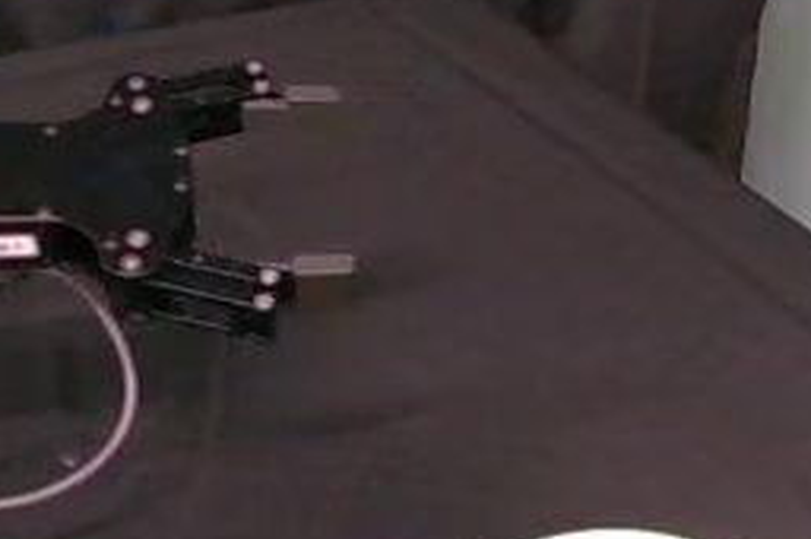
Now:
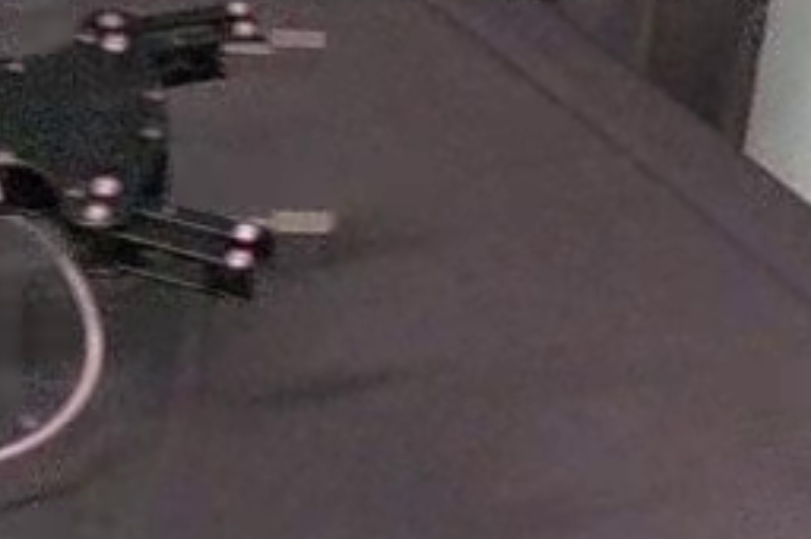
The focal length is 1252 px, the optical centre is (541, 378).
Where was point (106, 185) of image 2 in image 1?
[138, 237]
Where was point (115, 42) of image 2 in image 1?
[141, 104]
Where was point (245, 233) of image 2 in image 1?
[269, 277]
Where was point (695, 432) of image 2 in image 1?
[699, 449]
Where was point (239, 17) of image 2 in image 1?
[256, 76]
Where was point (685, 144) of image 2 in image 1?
[684, 174]
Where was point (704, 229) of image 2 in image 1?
[703, 256]
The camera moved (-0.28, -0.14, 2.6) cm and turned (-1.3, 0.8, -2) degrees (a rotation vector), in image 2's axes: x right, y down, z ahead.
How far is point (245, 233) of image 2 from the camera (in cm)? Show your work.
Same point in image 1: (269, 277)
Lens distortion: small
Corrected for the turn = (269, 277) rotated by (1.3, -0.8, 2) degrees = (254, 238)
Disparity in x = 254 - 245 = 9 px, too small to triangulate
Depth by eye ≈ 36.3 cm
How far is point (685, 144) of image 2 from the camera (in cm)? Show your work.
Same point in image 1: (684, 174)
Lens distortion: small
Corrected for the turn = (684, 174) rotated by (1.3, -0.8, 2) degrees = (674, 150)
Disparity in x = 674 - 685 = -11 px
Pixels from centre = 674 - 541 = 133 px
Depth = (focal length * move right - pixels from centre * move ahead) / disparity = (1252 * (-0.28) - 133 * 2.6) / (-11) = (-350.56 - 345.8) / (-11) = -696.36 / (-11) = 63.3 cm
